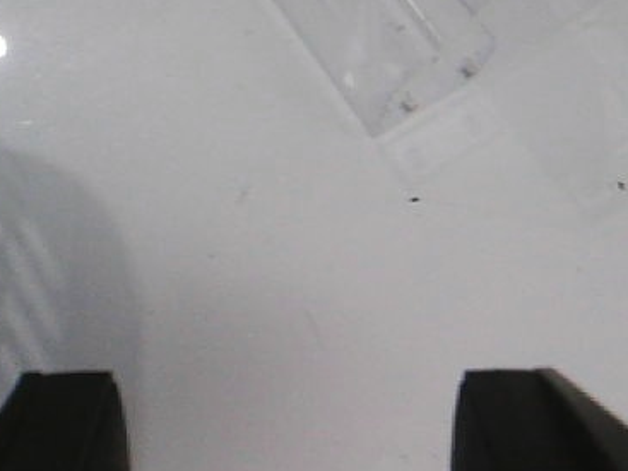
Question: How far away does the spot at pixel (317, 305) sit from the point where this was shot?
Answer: 13.1 inches

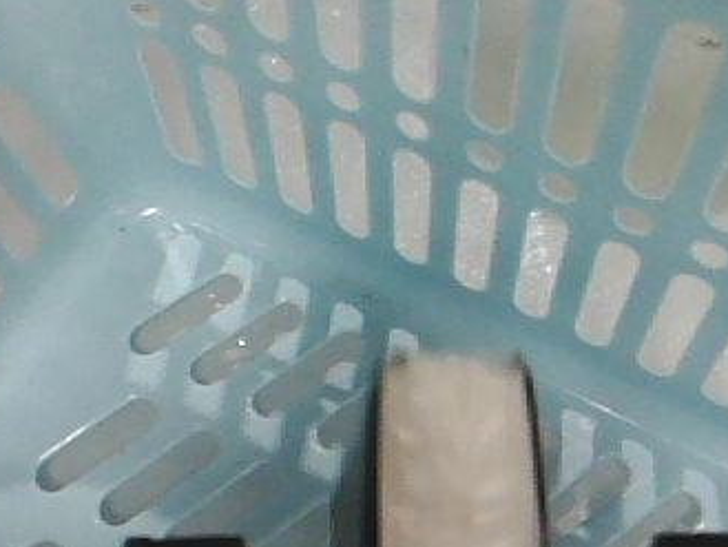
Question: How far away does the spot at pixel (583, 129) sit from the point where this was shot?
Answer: 9.2 inches

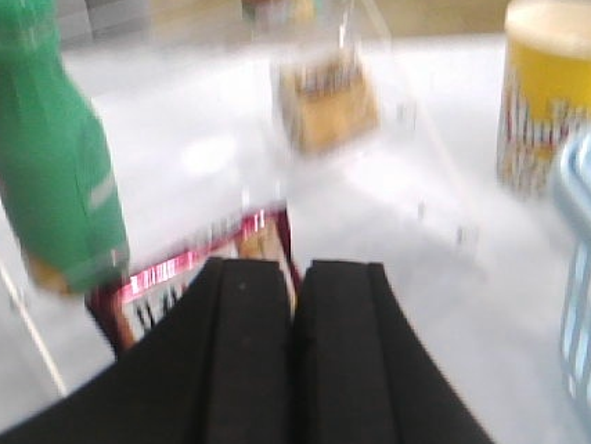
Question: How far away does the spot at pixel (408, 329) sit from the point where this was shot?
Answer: 3.8 inches

